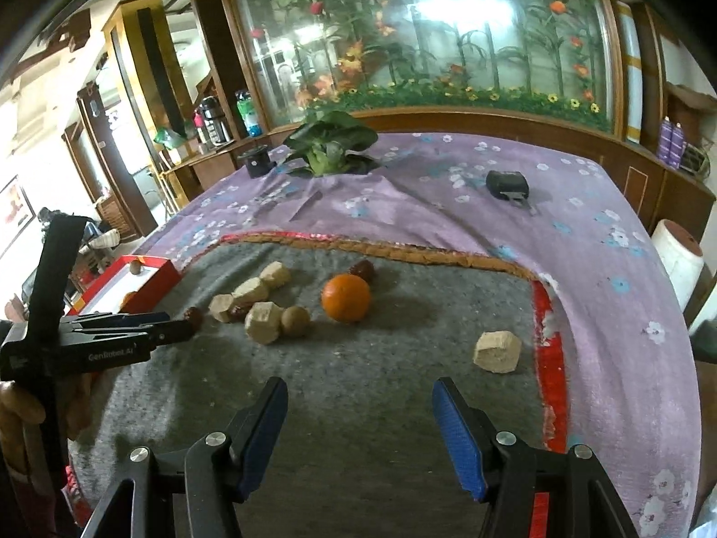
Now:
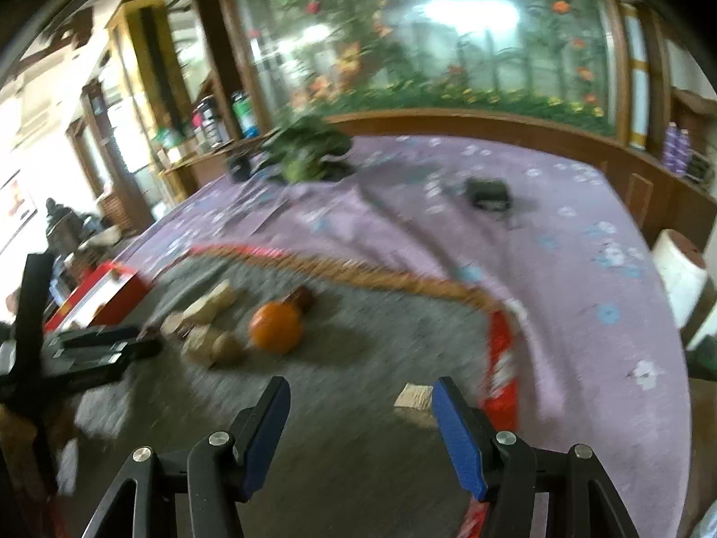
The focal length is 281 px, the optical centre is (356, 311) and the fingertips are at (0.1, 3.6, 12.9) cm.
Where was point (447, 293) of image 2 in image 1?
[493, 266]
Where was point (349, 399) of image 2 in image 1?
[425, 356]
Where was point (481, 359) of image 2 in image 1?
[530, 318]
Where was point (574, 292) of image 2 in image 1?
[591, 268]
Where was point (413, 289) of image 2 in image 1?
[464, 263]
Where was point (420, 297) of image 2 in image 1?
[471, 270]
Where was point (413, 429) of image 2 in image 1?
[489, 374]
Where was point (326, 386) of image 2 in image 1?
[401, 347]
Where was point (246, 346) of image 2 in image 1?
[311, 319]
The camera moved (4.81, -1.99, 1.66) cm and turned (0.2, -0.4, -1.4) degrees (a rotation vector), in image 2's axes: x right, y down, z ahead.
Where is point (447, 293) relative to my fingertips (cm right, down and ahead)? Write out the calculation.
Match in image 1: (493, 266)
Lens distortion: too large to triangulate
Depth: about 18.2 cm
Right of the camera: about 6.1 cm
Down from the camera: about -1.2 cm
From the fingertips = (right, down, depth) - fingertips = (6.1, -1.2, 18.2) - (0.1, 3.6, 12.9) = (6.0, -4.8, 5.3) cm
Between the fingers? no
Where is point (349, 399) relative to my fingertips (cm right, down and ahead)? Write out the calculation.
Match in image 1: (425, 356)
Lens distortion: small
Corrected for the turn = (425, 356) rotated by (-0.2, 0.4, 1.4) degrees = (426, 359)
Disparity in x = 426 - 349 = 77 px
Pixels from centre = 426 - 356 = 70 px
Depth = (focal length * move right - pixels from centre * move ahead) / disparity = (281 * 4.81 - 70 * 1.66) / 77 = (1351.61 - 116.2) / 77 = 1235.41 / 77 = 16.0 cm
Right of the camera = (x - centre x) * depth / focal length = (349 - 356) * 16.0 / 281 = -0.4 cm
Down from the camera = (y - centre y) * depth / focal length = (399 - 311) * 16.0 / 281 = 5.0 cm
From the fingertips = (right, down, depth) - fingertips = (-0.4, 5.0, 16.0) - (0.1, 3.6, 12.9) = (-0.5, 1.4, 3.1) cm
Between the fingers? no
